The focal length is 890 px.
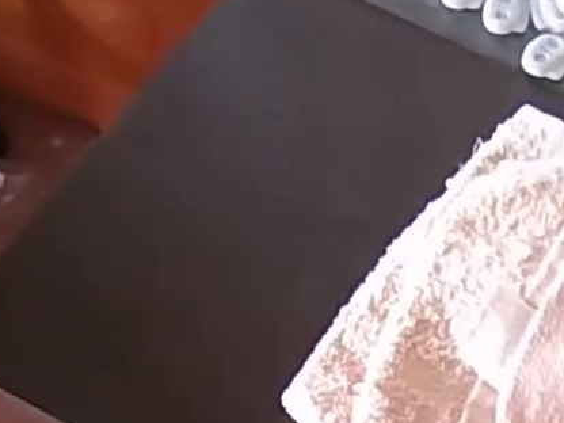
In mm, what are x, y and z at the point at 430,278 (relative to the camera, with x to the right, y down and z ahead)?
(50, 22, 291)

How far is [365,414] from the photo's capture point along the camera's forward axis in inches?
10.15

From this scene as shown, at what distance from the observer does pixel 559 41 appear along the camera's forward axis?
0.360 m

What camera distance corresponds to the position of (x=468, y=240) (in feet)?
0.971

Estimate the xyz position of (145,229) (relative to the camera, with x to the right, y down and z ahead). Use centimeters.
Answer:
(-5.5, 0.8, 38.1)

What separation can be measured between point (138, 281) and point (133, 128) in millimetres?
65

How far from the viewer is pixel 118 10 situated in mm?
1145

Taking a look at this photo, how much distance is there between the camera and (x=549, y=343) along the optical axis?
26.9cm

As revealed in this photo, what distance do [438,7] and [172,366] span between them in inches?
7.62

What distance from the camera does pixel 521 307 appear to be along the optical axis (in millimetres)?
276

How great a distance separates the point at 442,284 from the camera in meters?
0.289

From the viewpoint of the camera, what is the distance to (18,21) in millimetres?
1156

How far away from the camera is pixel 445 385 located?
27.2cm

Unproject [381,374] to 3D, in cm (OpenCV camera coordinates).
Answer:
(3.1, 5.0, 26.8)
